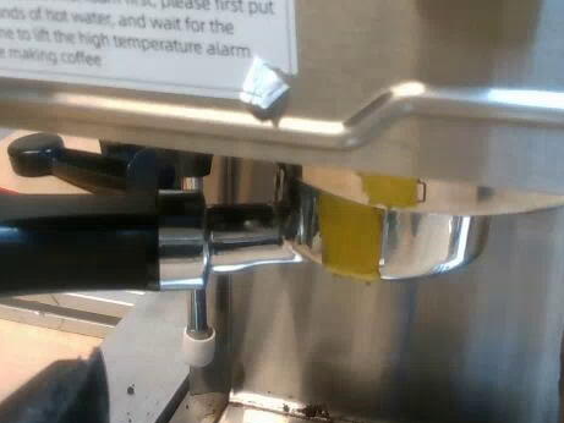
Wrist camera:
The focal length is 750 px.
distance from camera to the white printed label at (104, 9) - 13.2 centimetres
range to the espresso machine at (508, 345) - 27.7 centimetres
depth of the point at (261, 369) - 31.6 centimetres
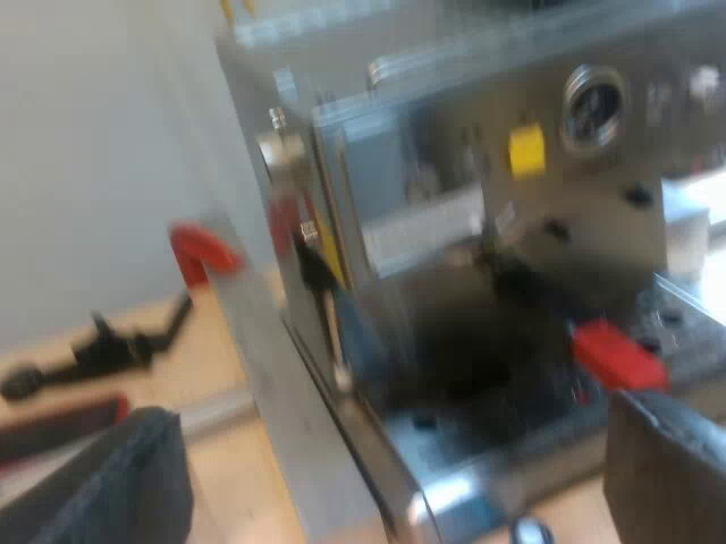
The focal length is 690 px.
distance from camera to the gauge at (593, 107) - 36.6 centimetres
range to the point at (701, 154) - 41.4 centimetres
depth of the point at (505, 274) - 55.7 centimetres
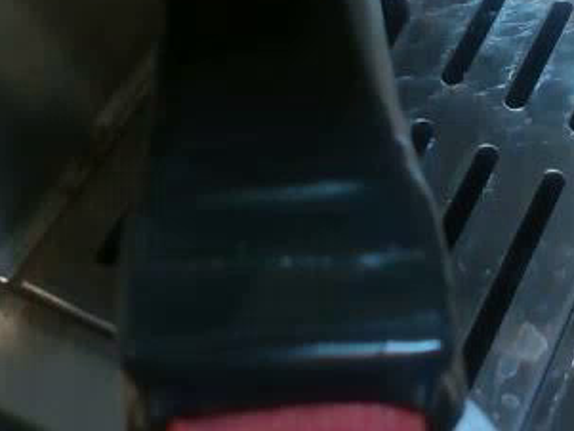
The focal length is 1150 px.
distance from camera to the point at (464, 262) - 25.3 centimetres
range to the slotted metal drip tray at (571, 54) - 28.2 centimetres
depth of the point at (199, 163) - 10.0 centimetres
